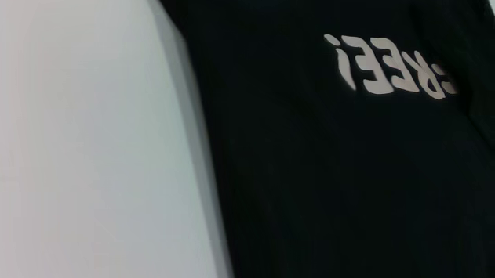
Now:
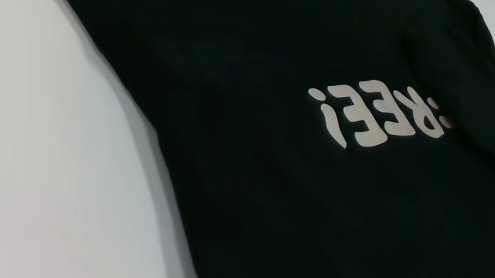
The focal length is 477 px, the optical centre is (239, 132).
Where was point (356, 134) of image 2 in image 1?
[365, 81]
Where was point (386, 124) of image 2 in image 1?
[393, 78]
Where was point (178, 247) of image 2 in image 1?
[201, 140]
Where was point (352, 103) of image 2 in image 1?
[364, 54]
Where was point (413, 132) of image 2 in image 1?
[417, 90]
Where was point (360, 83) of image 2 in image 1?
[371, 39]
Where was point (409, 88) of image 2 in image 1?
[415, 52]
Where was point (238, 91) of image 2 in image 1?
[261, 21]
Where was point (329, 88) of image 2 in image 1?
[343, 37]
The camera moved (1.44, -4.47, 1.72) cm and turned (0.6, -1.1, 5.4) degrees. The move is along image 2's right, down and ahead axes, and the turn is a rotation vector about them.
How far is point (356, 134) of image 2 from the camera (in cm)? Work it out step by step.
Match in image 1: (365, 81)
Lens distortion: small
Without the rotation = (365, 81) rotated by (-0.6, 1.1, -5.4) degrees = (370, 74)
Parallax in y = 74 - 134 = -60 px
Pixels from centre = 74 - 132 = -58 px
Depth = (focal length * move down - pixels from centre * move ahead) / parallax = (477 * (-4.47) - (-58) * 1.72) / (-60) = (-2132.19 - (-99.76)) / (-60) = -2032.43 / (-60) = 33.9 cm
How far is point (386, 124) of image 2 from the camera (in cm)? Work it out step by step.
Match in image 1: (393, 78)
Lens distortion: small
Without the rotation = (393, 78) rotated by (-0.6, 1.1, -5.4) degrees = (397, 68)
Parallax in y = 68 - 124 = -56 px
Pixels from centre = 68 - 132 = -64 px
Depth = (focal length * move down - pixels from centre * move ahead) / parallax = (477 * (-4.47) - (-64) * 1.72) / (-56) = (-2132.19 - (-110.08)) / (-56) = -2022.11 / (-56) = 36.1 cm
